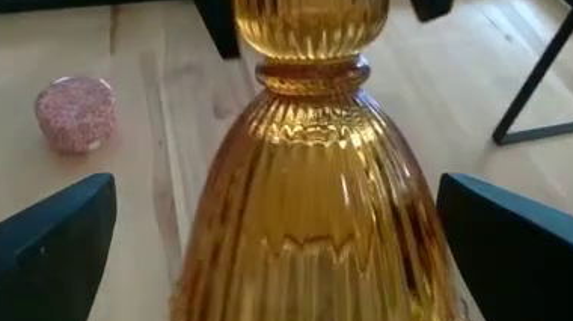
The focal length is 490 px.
Input: Find the offset of the amber flask-shaped candle stick holder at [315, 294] from the fingertip point, expressed in the gripper frame. Answer in a sentence.
Output: The displacement from the fingertips to the amber flask-shaped candle stick holder in the end-effector frame is 0.3 cm right, 0.5 cm down and 2.7 cm back.
